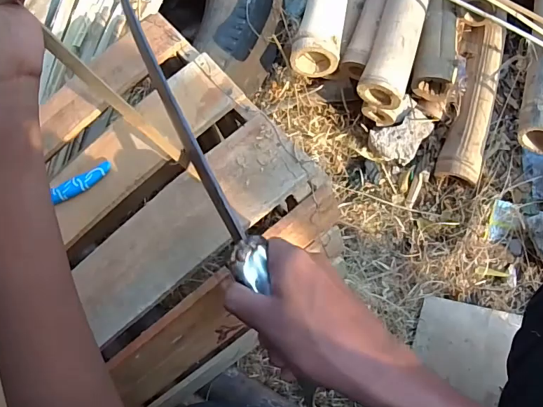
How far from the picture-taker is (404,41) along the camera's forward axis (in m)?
0.601

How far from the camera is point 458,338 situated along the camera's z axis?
654 millimetres

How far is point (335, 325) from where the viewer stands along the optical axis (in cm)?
24.9

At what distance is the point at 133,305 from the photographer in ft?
1.222

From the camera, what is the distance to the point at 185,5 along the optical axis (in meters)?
1.006

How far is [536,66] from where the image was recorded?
524 mm

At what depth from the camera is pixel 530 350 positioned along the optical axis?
0.338 metres

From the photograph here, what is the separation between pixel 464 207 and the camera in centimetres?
72.0

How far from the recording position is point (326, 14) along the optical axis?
1.901 ft
